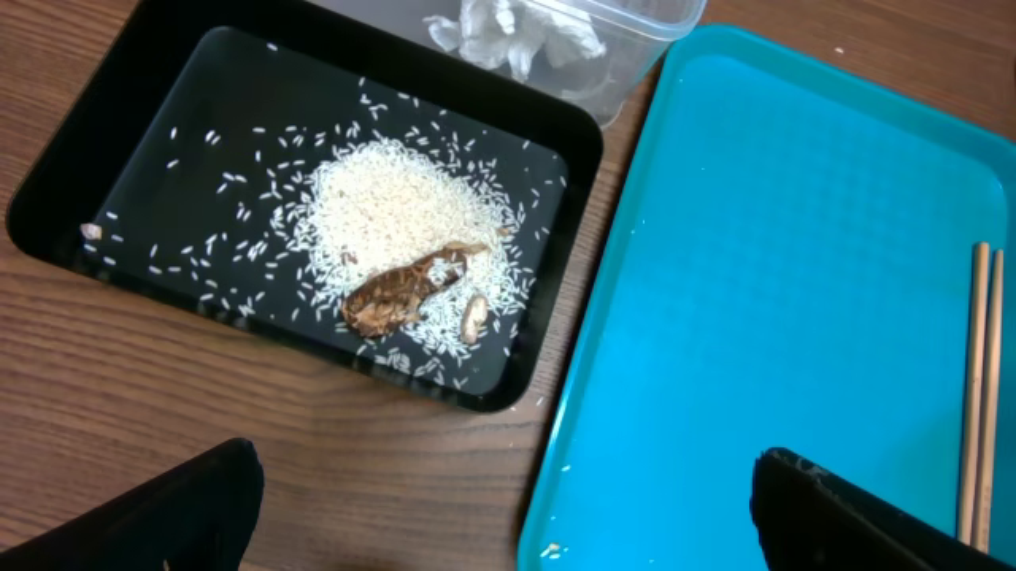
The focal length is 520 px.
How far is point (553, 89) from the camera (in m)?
0.34
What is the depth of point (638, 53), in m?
0.27
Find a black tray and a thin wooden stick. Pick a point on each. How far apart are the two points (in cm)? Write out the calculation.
Black tray: pixel (230, 65), depth ~ 31.6 cm
Thin wooden stick: pixel (981, 252), depth ~ 37.0 cm
Offset in the image plane ~ 52.7 cm
Depth offset = 37.0 - 31.6 = 5.4 cm
Total distance = sqrt(offset in the image plane**2 + depth offset**2) = sqrt(52.7**2 + 5.4**2) = 53.0 cm
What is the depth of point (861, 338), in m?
0.34
